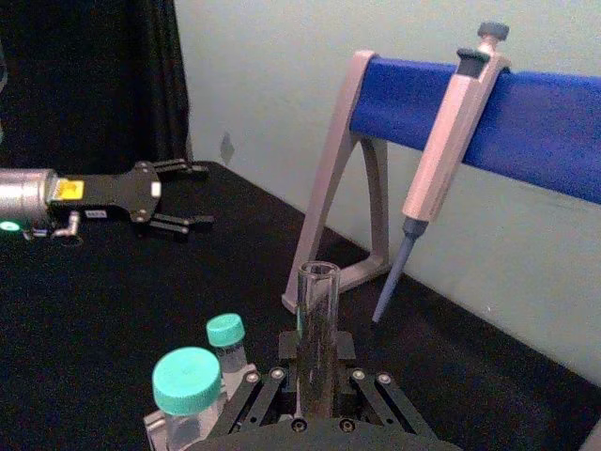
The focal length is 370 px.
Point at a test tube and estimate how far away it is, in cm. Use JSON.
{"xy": [310, 323], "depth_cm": 14.0}
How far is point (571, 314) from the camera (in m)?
0.35
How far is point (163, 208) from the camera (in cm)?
66.3
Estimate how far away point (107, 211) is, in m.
0.35
